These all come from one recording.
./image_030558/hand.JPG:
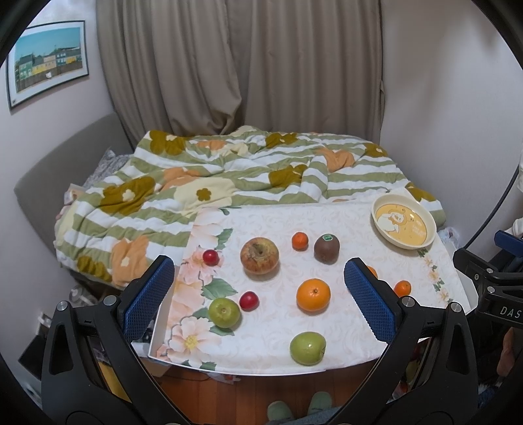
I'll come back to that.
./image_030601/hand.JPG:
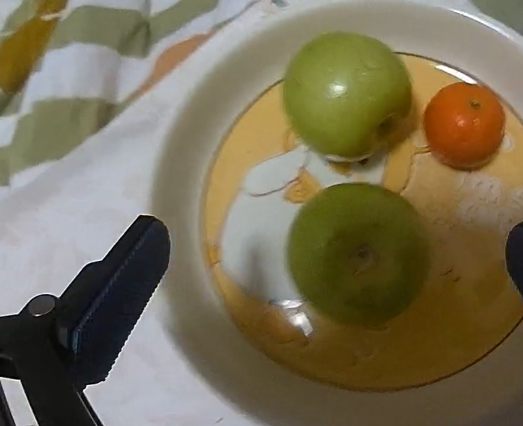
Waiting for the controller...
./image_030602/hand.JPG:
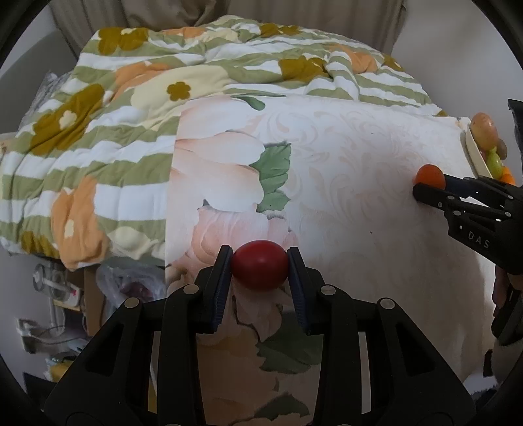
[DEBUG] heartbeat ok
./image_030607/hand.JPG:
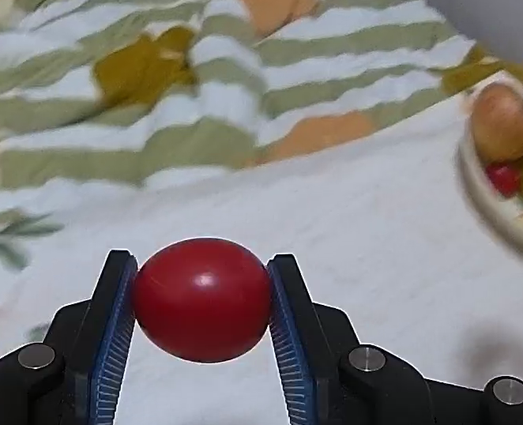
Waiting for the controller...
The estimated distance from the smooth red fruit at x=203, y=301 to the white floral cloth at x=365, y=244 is 28.4 centimeters.
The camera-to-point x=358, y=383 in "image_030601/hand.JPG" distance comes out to 15.4 centimeters.
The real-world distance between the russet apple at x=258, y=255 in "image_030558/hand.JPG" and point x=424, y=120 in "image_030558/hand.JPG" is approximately 118.6 centimeters.
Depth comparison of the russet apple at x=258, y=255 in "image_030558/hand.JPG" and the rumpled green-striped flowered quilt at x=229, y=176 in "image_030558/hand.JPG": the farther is the rumpled green-striped flowered quilt.
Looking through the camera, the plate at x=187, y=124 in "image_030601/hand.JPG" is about 18.1 centimeters away.
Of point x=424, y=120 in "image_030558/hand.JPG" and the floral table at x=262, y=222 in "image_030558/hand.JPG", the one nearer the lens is the floral table at x=262, y=222 in "image_030558/hand.JPG".
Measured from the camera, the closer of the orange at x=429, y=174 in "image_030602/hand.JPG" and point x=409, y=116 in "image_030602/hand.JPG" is the orange at x=429, y=174 in "image_030602/hand.JPG".
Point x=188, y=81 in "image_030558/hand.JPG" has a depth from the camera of 116.9 centimeters.
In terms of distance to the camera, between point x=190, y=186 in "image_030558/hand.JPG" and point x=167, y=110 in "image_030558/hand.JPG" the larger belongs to point x=167, y=110 in "image_030558/hand.JPG".
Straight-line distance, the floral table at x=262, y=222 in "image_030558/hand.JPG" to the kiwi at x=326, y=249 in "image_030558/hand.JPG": 17.7 centimeters.
